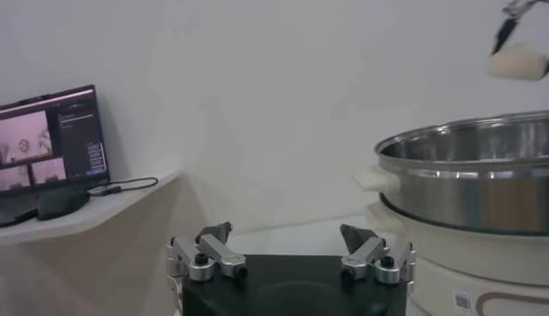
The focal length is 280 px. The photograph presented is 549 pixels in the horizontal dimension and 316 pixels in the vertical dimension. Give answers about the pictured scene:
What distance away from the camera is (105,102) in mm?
771

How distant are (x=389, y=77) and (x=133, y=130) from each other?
68.0cm

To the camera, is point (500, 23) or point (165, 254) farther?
point (165, 254)

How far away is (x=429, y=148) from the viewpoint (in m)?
0.501

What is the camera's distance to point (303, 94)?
70.5 cm

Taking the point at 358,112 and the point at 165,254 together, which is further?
the point at 165,254

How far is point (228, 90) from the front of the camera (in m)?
0.726

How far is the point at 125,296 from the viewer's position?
848 mm

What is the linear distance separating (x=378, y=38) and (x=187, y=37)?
0.475 m

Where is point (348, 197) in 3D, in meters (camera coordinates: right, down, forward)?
(0.187, 0.099, 0.726)

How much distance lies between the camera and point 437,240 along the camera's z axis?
1.078 ft

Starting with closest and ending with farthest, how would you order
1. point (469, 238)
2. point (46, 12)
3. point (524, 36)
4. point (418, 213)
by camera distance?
point (469, 238) < point (418, 213) < point (524, 36) < point (46, 12)

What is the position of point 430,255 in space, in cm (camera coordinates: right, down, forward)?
(19.1, 11.9, 34.7)

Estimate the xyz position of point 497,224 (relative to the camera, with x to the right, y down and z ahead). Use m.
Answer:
(0.220, 0.065, 0.278)

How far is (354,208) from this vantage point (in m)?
0.728

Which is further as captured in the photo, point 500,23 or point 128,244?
point 128,244

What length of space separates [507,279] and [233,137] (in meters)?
0.599

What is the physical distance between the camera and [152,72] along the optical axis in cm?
74.5

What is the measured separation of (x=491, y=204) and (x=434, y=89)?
1.536 feet

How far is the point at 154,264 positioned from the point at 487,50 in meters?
1.018

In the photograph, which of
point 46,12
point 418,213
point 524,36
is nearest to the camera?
point 418,213

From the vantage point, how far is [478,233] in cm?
28.7

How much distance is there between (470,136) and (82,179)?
0.911 m
